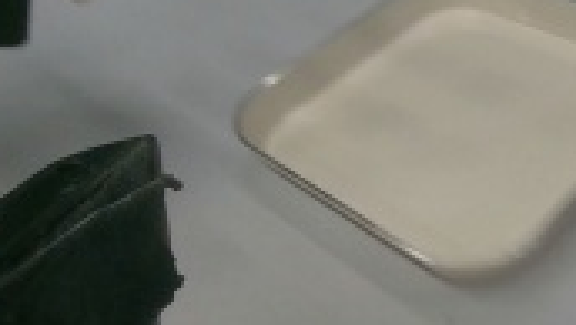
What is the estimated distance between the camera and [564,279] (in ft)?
0.750

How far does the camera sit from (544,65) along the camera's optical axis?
0.309 metres

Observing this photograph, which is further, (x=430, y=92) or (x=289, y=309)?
(x=430, y=92)

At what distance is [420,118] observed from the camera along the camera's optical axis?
307mm

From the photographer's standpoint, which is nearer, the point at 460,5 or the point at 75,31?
the point at 460,5

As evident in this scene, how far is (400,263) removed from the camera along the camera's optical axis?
25.5 cm

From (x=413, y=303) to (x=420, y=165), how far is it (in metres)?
0.064

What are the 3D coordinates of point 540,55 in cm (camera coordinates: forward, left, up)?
(31.4, -11.4, 4.9)

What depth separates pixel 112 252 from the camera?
8.0 cm

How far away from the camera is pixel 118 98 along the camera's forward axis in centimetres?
38.5

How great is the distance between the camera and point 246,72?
37.4cm

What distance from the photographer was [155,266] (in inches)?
3.51

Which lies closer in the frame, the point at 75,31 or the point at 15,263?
the point at 15,263

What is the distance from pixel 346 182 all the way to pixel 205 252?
0.193 feet

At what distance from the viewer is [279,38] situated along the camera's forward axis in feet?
1.276

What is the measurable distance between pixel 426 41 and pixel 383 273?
0.138 metres

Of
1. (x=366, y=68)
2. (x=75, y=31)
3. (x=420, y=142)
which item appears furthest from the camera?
(x=75, y=31)

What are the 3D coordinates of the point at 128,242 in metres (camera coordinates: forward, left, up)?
(0.083, 0.016, -0.008)

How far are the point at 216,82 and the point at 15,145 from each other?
3.82 inches

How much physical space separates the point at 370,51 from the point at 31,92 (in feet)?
0.597

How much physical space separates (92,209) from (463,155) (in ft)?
0.732

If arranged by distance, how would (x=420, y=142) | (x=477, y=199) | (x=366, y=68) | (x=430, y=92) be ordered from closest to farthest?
1. (x=477, y=199)
2. (x=420, y=142)
3. (x=430, y=92)
4. (x=366, y=68)

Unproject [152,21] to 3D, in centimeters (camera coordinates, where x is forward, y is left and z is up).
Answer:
(43.7, 7.5, 8.1)
